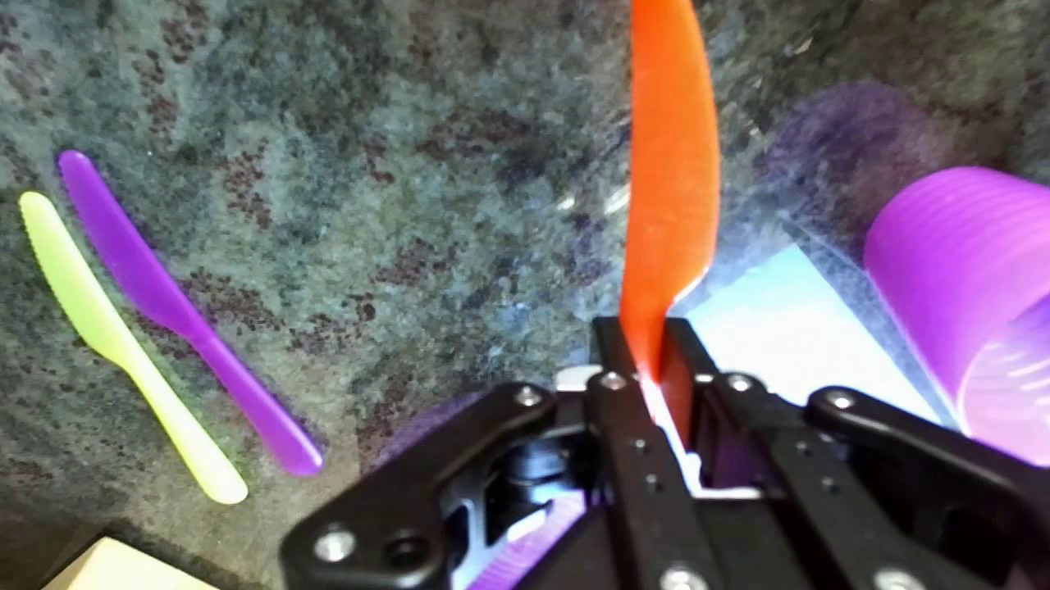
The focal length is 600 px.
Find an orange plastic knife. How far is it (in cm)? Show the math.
Pixel: (672, 147)
Edges: (629, 190), (719, 193)
Size in the image = sqrt((719 - 629)^2 + (193 - 190)^2) = 90 px
True size: about 2.3 cm
Depth = focal length * true size / size in the image = 600 * 2.3 / 90 = 15.3 cm
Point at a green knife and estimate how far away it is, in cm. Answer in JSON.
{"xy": [116, 343], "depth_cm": 26.1}
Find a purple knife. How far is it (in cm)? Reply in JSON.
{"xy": [193, 324], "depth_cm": 25.5}
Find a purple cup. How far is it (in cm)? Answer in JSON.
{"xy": [927, 270], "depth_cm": 19.2}
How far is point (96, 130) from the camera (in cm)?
21.4
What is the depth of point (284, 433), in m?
0.288
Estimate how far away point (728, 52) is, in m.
0.199
